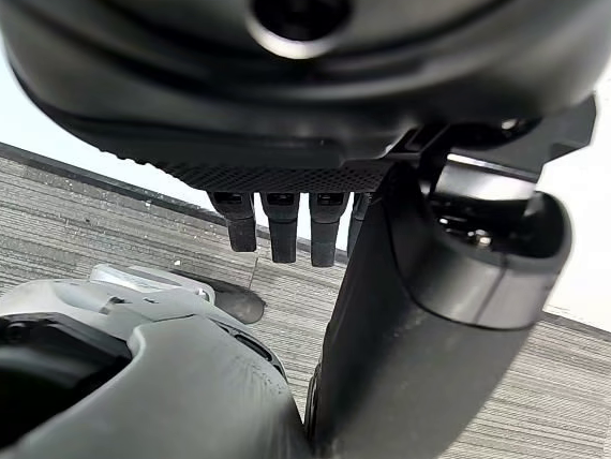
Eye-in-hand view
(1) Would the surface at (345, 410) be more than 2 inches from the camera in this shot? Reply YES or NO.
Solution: YES
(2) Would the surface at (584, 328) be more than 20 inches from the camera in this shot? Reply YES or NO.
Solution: YES
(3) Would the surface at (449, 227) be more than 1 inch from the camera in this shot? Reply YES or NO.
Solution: YES
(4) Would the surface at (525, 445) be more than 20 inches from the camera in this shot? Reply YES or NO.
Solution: YES
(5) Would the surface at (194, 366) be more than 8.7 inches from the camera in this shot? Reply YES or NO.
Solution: NO
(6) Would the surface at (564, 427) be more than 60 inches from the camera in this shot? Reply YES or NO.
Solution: NO
